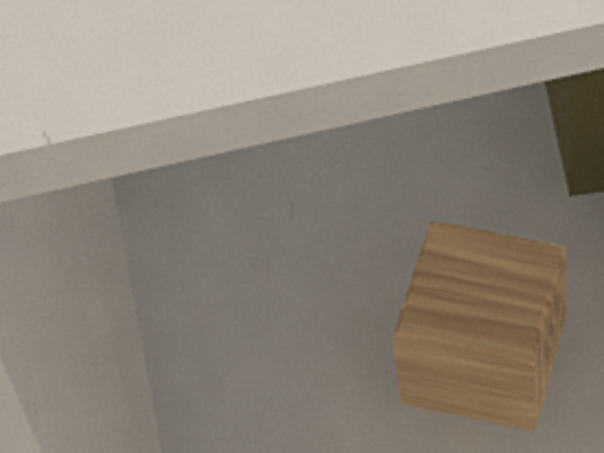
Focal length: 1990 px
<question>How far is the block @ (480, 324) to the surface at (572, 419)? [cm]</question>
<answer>4.7</answer>
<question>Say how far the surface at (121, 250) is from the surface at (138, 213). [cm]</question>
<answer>2.8</answer>
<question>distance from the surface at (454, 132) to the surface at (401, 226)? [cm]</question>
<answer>3.9</answer>
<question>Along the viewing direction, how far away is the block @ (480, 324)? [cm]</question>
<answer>53.8</answer>
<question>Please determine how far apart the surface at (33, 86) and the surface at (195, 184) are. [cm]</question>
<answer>38.1</answer>
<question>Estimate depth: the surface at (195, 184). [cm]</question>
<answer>62.3</answer>
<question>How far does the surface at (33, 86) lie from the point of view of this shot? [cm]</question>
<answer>24.2</answer>
